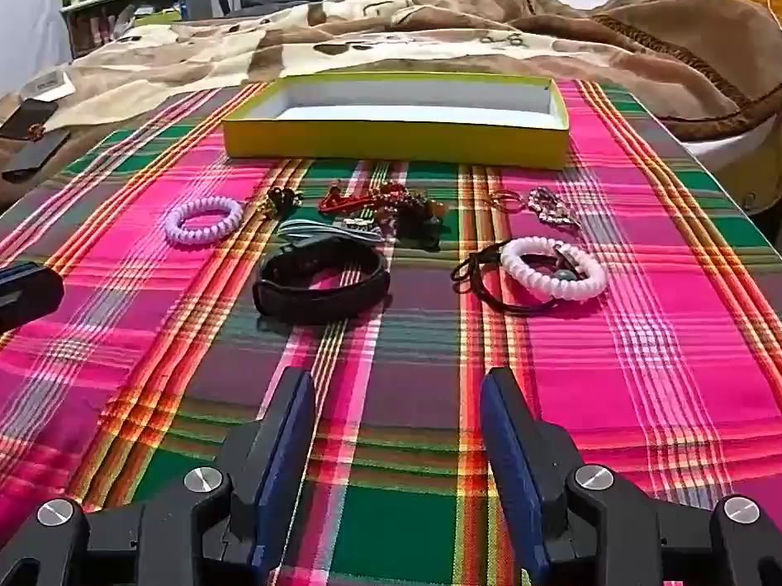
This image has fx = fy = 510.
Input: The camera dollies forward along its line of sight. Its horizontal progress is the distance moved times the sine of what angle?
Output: 52°
